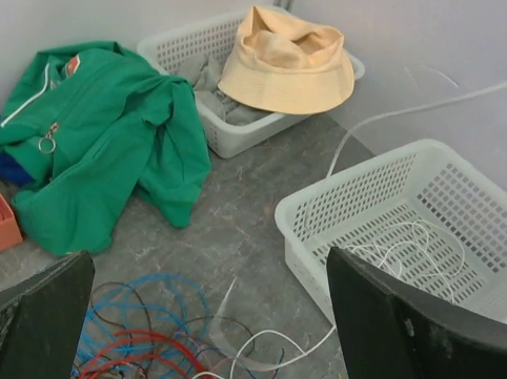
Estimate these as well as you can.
Which way should the green garment at x=120, y=121 slide to reach the nearer side edge of the photo, right or left?
=> left
If one arm comes in from the left edge of the photo and another from the right, which arm is nearer to the white basket at x=167, y=49, left or right?
=> left
